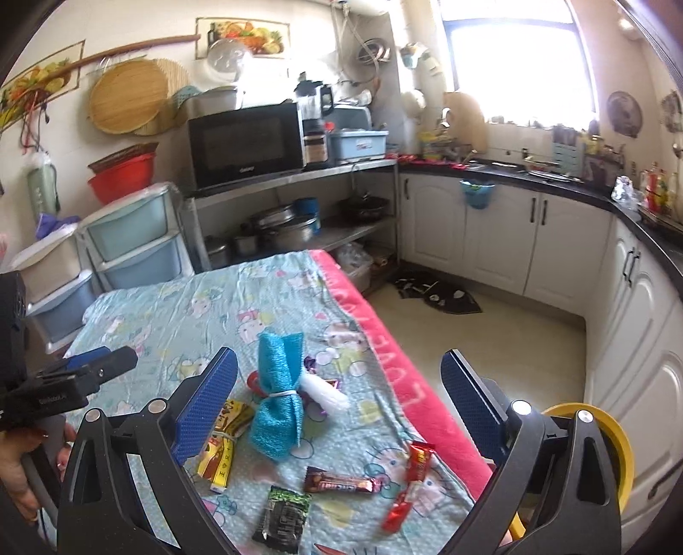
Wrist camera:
* **the white plastic wad at (x=324, y=392) camera range (cm):** 29.5
* **more distant of the dark mat at (x=439, y=294) / the brown bar wrapper at (x=341, y=479):** dark mat
* **estimated depth of the yellow-red packet at (x=221, y=445) (cm):** 24.8
* **depth to the point at (x=287, y=251) (cm):** 111.0
* **measured depth of the microwave at (x=247, y=146) (cm):** 76.4
* **camera depth of the point at (x=526, y=296) (cm):** 119.2
* **the yellow-red packet at (x=221, y=445) to the white plastic wad at (x=324, y=392) straight line (cm):** 14.8
